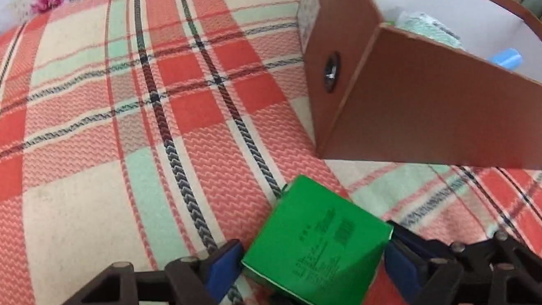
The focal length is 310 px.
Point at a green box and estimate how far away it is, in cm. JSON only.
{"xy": [316, 253], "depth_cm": 13.3}
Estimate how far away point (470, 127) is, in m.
0.181
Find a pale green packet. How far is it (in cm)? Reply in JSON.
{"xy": [430, 25], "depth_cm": 24.4}
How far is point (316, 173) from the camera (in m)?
0.193
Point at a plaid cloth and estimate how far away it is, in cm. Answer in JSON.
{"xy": [115, 115], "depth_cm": 17.9}
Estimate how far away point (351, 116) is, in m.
0.166
